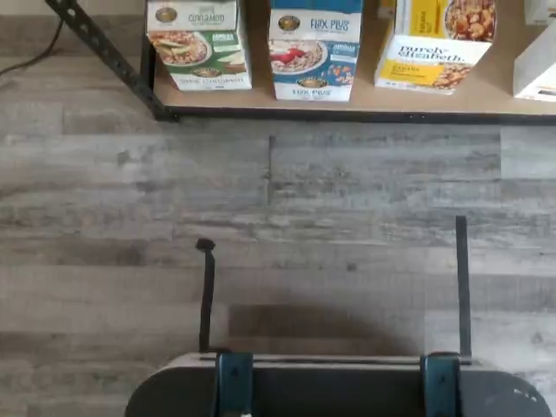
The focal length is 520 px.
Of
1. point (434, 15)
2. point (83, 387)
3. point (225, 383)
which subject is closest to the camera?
point (225, 383)

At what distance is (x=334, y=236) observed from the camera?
37.56 inches

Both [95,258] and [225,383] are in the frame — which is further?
[95,258]

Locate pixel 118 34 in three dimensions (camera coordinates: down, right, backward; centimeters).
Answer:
(-35.5, -32.3, -102.0)

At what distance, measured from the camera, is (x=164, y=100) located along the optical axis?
91.8 centimetres

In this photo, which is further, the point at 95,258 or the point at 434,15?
the point at 95,258

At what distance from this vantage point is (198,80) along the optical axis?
0.86 metres

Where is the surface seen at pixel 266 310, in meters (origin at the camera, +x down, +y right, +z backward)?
(0.168, -0.035, -0.949)

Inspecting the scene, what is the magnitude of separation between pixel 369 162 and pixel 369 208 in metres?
0.09

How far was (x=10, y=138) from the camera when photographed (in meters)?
1.01

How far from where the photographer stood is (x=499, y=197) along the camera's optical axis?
0.94m

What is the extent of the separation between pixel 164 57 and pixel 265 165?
27.8 cm

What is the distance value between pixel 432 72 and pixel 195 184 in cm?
45.8

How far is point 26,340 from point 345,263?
23.63 inches

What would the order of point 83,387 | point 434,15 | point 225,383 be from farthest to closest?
point 83,387, point 434,15, point 225,383

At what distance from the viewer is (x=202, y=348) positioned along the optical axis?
0.95m

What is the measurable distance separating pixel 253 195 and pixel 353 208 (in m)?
0.19

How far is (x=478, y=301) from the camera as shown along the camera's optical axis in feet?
3.04

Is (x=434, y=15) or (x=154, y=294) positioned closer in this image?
(x=434, y=15)

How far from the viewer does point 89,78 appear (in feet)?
3.33

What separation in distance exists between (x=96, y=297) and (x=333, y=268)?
438 millimetres

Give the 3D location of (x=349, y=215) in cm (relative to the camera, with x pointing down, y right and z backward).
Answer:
(-0.4, 11.8, -95.6)

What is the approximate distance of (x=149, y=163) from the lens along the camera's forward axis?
0.99 metres
